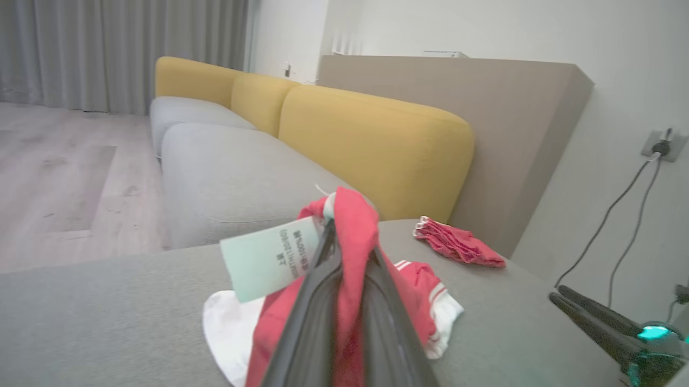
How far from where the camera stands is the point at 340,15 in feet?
5.861

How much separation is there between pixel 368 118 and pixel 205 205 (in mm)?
647

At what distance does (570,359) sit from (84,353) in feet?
1.942

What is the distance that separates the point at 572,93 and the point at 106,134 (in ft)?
9.364

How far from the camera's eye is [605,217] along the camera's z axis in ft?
2.726

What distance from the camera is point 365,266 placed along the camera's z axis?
80mm

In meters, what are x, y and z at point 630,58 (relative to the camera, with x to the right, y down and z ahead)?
(0.893, -0.426, 0.781)

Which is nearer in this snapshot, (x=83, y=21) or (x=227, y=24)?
(x=83, y=21)

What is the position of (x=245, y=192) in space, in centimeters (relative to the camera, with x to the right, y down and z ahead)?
(-25.8, -0.3, 69.5)

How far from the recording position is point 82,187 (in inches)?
48.29

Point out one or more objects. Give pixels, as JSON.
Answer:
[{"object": "pale green tag", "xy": [269, 255]}, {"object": "red shirt", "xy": [354, 243]}]

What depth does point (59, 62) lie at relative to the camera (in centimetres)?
241.0

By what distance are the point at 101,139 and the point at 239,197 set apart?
6.607 feet

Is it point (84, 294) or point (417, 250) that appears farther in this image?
point (417, 250)

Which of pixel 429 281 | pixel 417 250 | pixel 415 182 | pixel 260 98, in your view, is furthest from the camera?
pixel 260 98

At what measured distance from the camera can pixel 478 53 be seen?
117.8cm

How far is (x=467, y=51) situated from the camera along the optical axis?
47.97 inches

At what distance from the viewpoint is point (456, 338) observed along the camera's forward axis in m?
0.340
